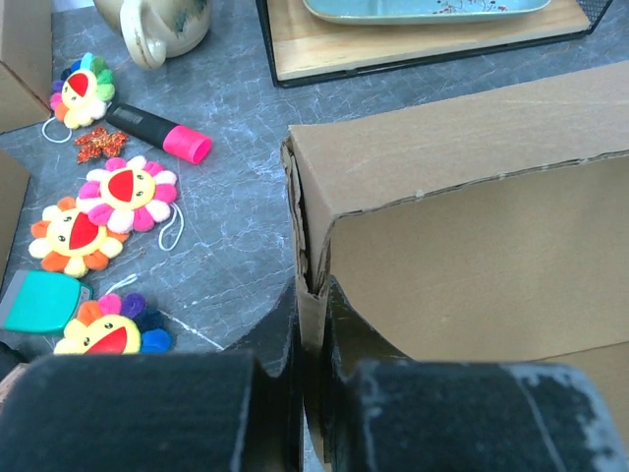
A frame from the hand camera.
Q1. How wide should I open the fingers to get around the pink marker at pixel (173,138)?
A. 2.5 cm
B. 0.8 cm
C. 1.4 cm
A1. A

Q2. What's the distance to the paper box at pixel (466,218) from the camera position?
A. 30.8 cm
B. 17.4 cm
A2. B

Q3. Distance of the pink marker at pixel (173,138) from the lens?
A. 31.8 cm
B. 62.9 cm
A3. A

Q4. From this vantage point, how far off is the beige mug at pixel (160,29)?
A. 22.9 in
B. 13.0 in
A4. B

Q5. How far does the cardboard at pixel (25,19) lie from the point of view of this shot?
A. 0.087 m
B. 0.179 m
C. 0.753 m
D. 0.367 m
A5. D

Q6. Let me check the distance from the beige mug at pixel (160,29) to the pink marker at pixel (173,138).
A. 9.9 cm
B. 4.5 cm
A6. A

